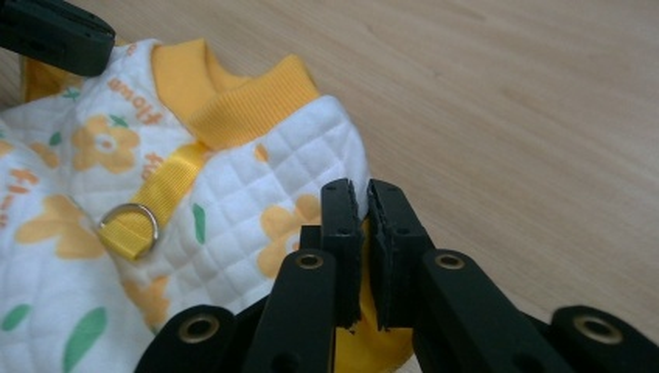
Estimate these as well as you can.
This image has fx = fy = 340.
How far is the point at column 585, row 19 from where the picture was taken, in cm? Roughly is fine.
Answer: 21cm
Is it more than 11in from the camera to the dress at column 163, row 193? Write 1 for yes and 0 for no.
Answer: 0
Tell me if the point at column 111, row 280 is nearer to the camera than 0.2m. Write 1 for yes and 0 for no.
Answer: 1
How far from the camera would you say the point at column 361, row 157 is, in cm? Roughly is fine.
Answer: 11cm
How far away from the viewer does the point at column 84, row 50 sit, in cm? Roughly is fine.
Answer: 16cm
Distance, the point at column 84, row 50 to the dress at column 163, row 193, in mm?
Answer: 83mm
